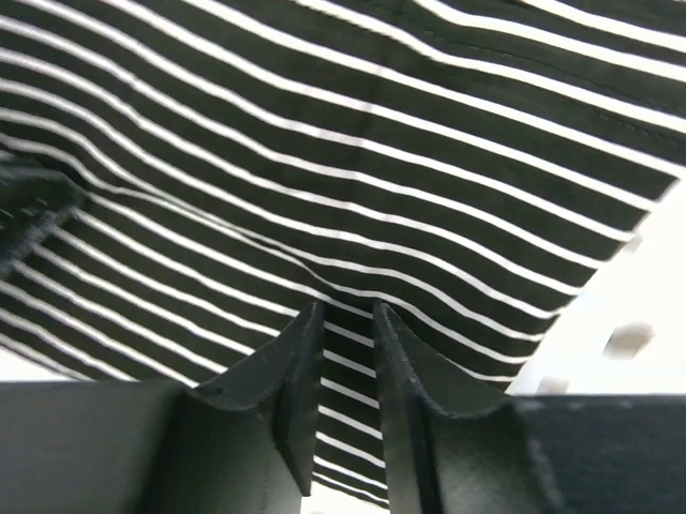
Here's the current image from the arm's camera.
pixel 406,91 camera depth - 0.121 metres
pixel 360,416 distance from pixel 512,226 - 0.087 metres
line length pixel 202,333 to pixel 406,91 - 0.113 metres
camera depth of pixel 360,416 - 0.156 metres
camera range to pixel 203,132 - 0.137 metres
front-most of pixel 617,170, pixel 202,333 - pixel 617,170
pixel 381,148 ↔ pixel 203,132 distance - 0.059 metres
